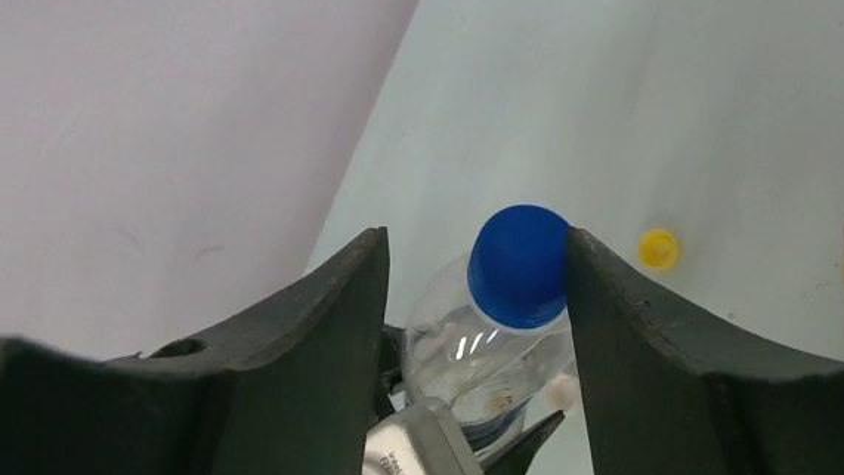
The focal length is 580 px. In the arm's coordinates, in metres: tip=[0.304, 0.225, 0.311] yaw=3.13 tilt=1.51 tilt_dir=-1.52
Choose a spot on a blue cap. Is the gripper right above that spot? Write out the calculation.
Blue cap: pixel (518, 261)
Spot straight below the gripper: (477, 243)
Gap right in the picture ≈ 0.009 m
Gap up in the picture ≈ -0.006 m
Picture right, in the arm's axes = (cos(yaw), sin(yaw)) = (cos(3.13), sin(3.13)) = (-1.000, 0.012)
Picture up, in the arm's axes = (-sin(yaw), cos(yaw)) = (-0.012, -1.000)
Move = gap right × picture right + gap up × picture up = 0.009 × (-1.000, 0.012) + (-0.006) × (-0.012, -1.000) = (-0.009, 0.006) m
New position = tip + move = (0.304, 0.225) + (-0.009, 0.006) = (0.295, 0.231) m
Length of the move = √((-0.009)² + 0.006²) = 0.011 m
Lined up (within 0.02 m)? 0.011 < 0.02, so yes
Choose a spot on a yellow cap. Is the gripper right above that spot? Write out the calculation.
Yellow cap: pixel (658, 247)
Spot straight below the gripper: (477, 243)
Gap right in the picture ≈ -0.081 m, ignoring height (the point only appears right of the landing spot because of the viewpoint)
Gap up in the picture ≈ 0.127 m
Picture right, in the arm's axes = (cos(yaw), sin(yaw)) = (cos(3.13), sin(3.13)) = (-1.000, 0.012)
Picture up, in the arm's axes = (-sin(yaw), cos(yaw)) = (-0.012, -1.000)
Move = gap right × picture right + gap up × picture up = -0.081 × (-1.000, 0.012) + 0.127 × (-0.012, -1.000) = (0.079, -0.128) m
New position = tip + move = (0.304, 0.225) + (0.079, -0.128) = (0.383, 0.097) m
Length of the move = √(0.079² + (-0.128)²) = 0.150 m
Lined up (within 0.02 m)? 0.150 ≥ 0.02, so no
